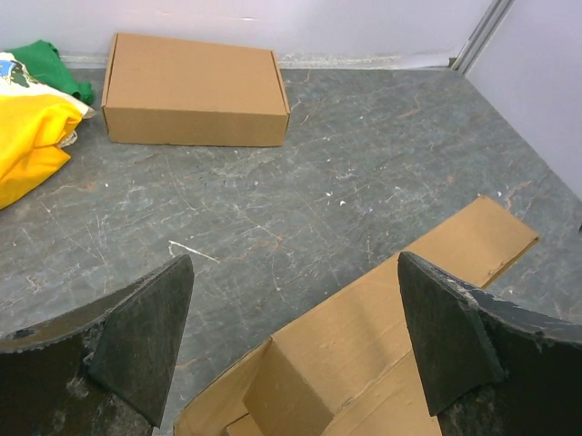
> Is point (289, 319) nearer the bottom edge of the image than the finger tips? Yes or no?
yes
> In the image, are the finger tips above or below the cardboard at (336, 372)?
above
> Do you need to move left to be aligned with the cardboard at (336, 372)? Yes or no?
no
